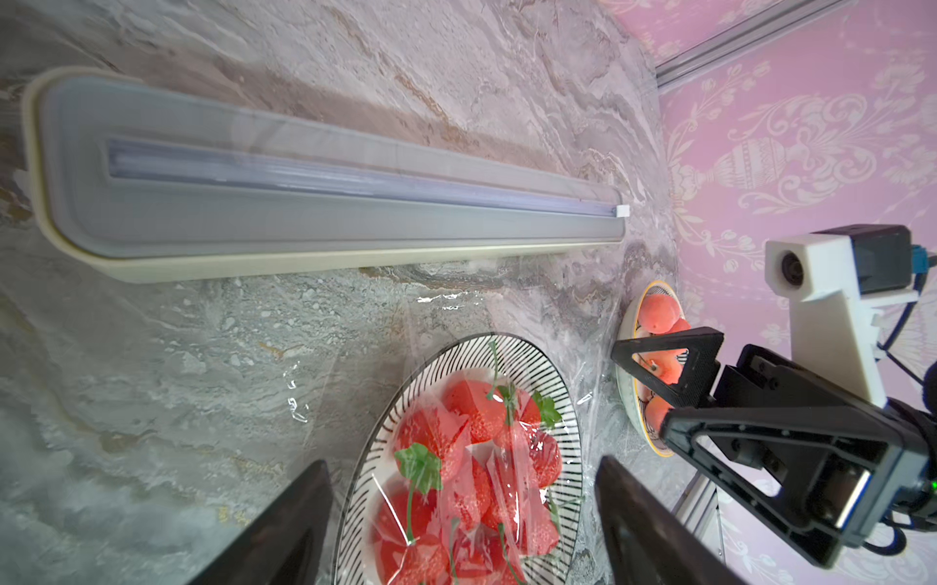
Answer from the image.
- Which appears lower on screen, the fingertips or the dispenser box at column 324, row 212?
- the fingertips
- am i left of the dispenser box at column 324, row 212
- no
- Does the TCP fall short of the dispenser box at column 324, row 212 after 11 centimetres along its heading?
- no
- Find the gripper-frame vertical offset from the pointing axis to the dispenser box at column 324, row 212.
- up: 5.4 centimetres
